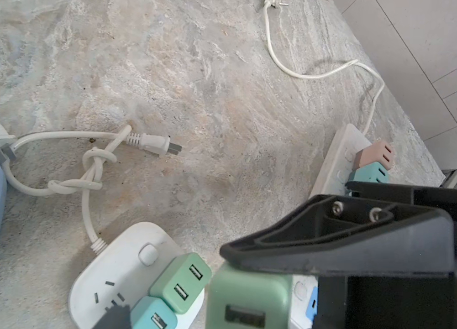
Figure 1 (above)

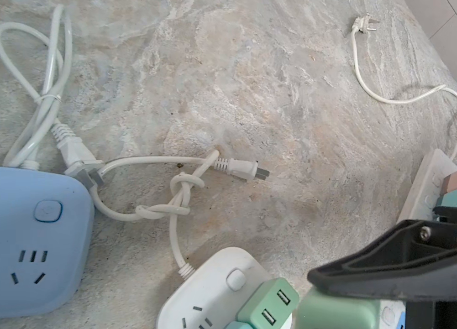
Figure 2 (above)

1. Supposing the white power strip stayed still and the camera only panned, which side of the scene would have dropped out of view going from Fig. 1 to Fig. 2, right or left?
right
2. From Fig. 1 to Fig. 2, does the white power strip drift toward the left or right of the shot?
right
